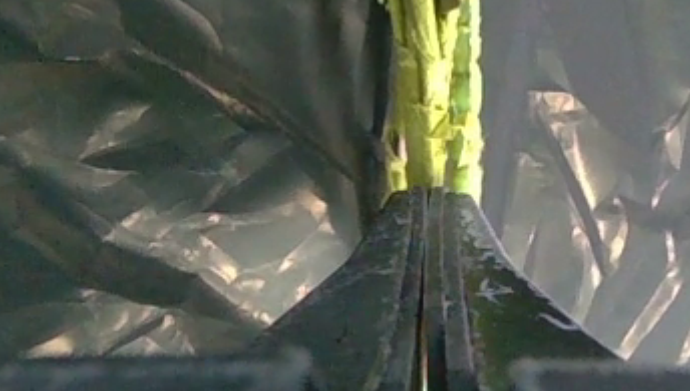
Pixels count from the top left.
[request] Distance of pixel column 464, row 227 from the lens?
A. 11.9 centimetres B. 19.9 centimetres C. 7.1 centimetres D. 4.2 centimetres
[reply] A.
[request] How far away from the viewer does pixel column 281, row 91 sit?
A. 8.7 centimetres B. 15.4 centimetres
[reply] B.
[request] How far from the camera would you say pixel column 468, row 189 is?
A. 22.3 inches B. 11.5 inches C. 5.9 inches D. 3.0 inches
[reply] C.
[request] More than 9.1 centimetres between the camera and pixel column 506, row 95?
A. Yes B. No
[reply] A.
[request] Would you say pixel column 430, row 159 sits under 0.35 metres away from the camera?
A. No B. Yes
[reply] B.
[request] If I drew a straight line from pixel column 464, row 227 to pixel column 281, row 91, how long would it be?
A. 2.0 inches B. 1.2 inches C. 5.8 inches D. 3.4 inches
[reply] A.
